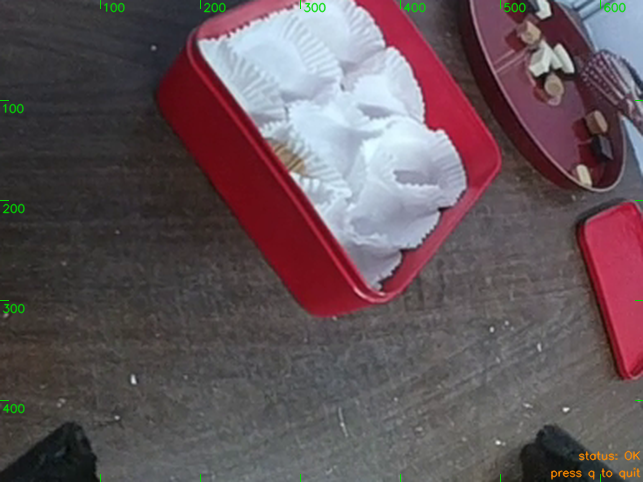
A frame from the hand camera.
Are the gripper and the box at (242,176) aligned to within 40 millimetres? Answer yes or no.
no
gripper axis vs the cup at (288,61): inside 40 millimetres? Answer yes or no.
yes
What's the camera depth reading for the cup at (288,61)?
~369 millimetres
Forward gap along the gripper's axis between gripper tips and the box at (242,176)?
~212 millimetres
